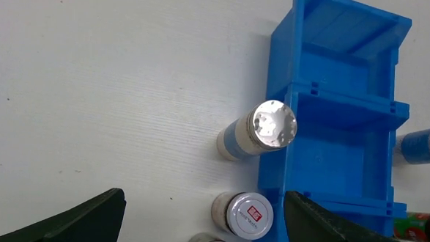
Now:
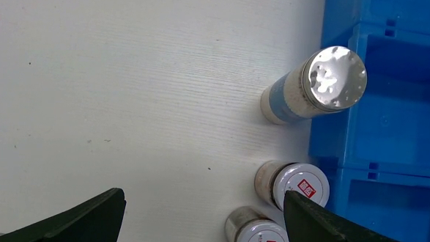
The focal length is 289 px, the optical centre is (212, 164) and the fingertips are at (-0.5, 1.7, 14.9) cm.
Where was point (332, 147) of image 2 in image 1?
[275, 180]
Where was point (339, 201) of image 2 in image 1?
[280, 224]
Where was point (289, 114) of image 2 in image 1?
[240, 151]
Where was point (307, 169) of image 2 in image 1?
[255, 197]
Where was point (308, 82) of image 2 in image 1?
[252, 126]
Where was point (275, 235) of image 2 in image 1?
out of view
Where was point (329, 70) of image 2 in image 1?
[268, 118]
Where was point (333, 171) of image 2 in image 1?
[276, 199]
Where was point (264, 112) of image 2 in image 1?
[219, 150]
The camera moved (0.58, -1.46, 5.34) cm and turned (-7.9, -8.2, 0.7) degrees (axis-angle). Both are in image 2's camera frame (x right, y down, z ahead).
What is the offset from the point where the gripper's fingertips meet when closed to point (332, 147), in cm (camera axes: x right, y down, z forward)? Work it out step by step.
In image 1: (275, 180)
Lens distortion: small
With the camera's turn undone = (275, 180) rotated by (7.9, 8.2, -0.7) degrees = (320, 139)
Disparity in x = 320 − 332 = -12 px
Pixels from centre = 320 − 212 = 108 px
Depth = (focal length × move right − pixels from centre × move ahead) ÷ disparity = (289 × 0.58 − 108 × 5.34) ÷ (-12) = (167.62 − 576.72) ÷ (-12) = -409.1 ÷ (-12) = 34.1 cm
Right of the camera = (x − centre x) × depth ÷ focal length = (332 − 212) × 34.1 ÷ 289 = 14.2 cm
Down from the camera = (y − centre y) × depth ÷ focal length = (147 − 164) × 34.1 ÷ 289 = -2.0 cm
Offset = (right, down, depth) − fingertips = (14.2, -2.0, 34.1) − (-0.5, 1.7, 14.9) = (14.7, -3.7, 19.2) cm
If I closed now, would that point be between the fingertips? no
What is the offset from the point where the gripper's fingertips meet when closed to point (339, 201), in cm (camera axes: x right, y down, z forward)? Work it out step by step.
In image 1: (280, 224)
Lens distortion: small
With the camera's turn undone = (280, 224) rotated by (7.9, 8.2, -0.7) degrees = (324, 184)
Disparity in y = 184 − 201 = -17 px
Pixels from centre = 184 − 164 = 20 px
Depth = (focal length × move down − pixels from centre × move ahead) ÷ disparity = (289 × (-1.46) − 20 × 5.34) ÷ (-17) = (-421.94 − 106.8) ÷ (-17) = -528.74 ÷ (-17) = 31.1 cm
Right of the camera = (x − centre x) × depth ÷ focal length = (339 − 212) × 31.1 ÷ 289 = 13.7 cm
Down from the camera = (y − centre y) × depth ÷ focal length = (201 − 164) × 31.1 ÷ 289 = 4.0 cm
Offset = (right, down, depth) − fingertips = (13.7, 4.0, 31.1) − (-0.5, 1.7, 14.9) = (14.2, 2.3, 16.2) cm
If I closed now, would that point be between the fingertips? no
